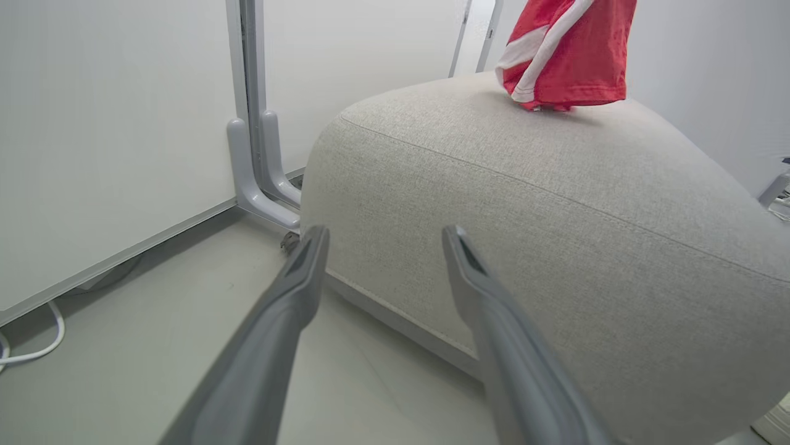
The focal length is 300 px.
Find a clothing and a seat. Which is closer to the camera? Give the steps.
Clothing: at (564, 55), depth: about 36.0 cm
Seat: at (555, 204), depth: about 27.3 cm
Compare the depths: 27.3 < 36.0
Answer: seat
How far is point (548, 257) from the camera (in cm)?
27.5
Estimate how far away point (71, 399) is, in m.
0.351
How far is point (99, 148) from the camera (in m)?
0.382
